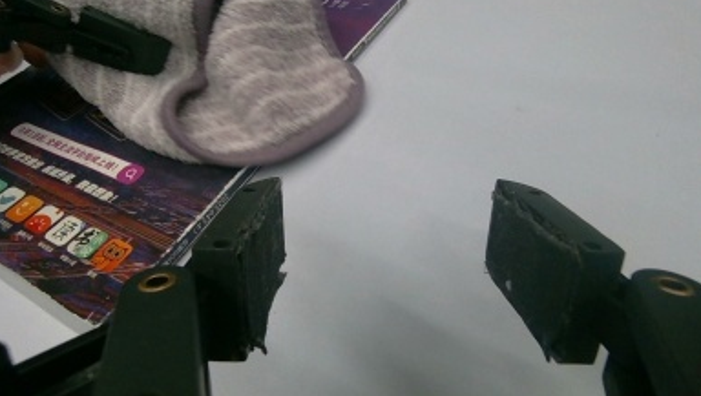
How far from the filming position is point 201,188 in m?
0.17

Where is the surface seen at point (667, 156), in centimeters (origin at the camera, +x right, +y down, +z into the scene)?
(12.9, -1.7, 15.9)

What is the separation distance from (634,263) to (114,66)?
0.23 meters

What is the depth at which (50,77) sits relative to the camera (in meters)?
0.24

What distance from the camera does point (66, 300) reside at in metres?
0.14

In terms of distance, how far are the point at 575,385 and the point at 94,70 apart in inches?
9.31

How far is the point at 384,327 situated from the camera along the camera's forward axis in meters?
0.13

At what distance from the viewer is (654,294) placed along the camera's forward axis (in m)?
0.06

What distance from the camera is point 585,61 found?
208 millimetres

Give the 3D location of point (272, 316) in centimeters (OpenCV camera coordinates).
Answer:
(-2.6, 3.9, 13.2)

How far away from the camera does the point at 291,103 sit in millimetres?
184

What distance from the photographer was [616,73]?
197mm

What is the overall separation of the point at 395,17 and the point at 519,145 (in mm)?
138

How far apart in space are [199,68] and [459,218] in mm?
144

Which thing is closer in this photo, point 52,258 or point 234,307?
point 234,307

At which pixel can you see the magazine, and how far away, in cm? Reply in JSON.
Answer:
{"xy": [68, 223], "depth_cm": 16.2}

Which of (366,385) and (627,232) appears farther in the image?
(627,232)
